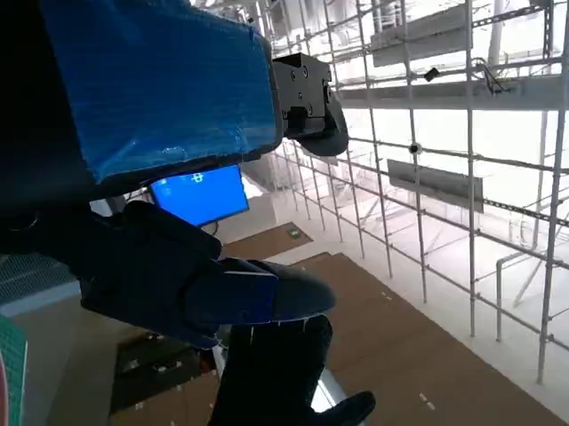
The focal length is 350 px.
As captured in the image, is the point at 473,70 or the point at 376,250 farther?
the point at 376,250

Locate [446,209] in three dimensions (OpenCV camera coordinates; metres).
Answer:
(1.396, -0.046, 2.970)

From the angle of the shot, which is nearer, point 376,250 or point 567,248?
point 567,248

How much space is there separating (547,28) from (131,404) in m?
3.395

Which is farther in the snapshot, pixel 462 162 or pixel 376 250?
pixel 376 250

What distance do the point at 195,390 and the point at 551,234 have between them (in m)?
2.638

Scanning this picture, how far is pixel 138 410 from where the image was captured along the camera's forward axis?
2.310m

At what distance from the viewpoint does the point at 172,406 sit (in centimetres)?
230.5

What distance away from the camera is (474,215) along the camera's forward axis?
2.766 meters

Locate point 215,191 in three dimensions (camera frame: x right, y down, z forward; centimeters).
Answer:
(-26.9, -9.5, 138.2)

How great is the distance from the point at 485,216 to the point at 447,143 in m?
0.650

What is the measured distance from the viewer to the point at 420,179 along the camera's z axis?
3123 millimetres

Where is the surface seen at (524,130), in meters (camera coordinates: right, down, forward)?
(1.543, -0.548, 2.214)

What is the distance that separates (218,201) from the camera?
55.34 inches

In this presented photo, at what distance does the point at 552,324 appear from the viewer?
2.333 meters

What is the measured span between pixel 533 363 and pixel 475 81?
190.9 centimetres

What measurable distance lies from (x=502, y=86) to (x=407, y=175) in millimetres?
1193

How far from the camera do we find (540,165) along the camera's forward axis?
219.4 centimetres

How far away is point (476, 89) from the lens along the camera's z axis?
2.309m

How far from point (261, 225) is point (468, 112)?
298.5cm

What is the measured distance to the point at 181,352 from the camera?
9.118ft
